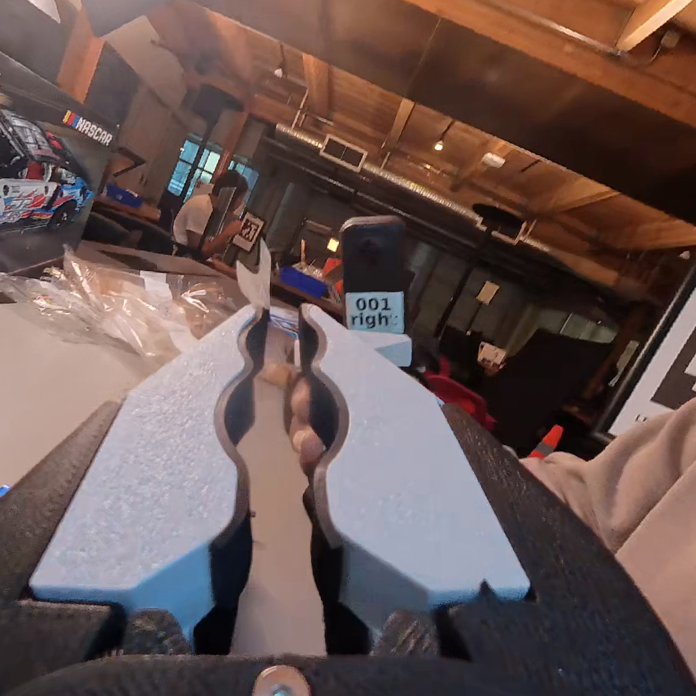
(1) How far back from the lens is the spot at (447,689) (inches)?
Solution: 2.0 inches
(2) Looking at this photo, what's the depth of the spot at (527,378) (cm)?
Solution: 146.4 centimetres
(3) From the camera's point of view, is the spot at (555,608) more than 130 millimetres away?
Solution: No
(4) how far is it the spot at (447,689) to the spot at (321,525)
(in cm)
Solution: 2.6 centimetres
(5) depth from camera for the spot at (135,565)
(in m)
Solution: 0.063 metres
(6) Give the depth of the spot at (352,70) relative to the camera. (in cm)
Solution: 434.6 centimetres
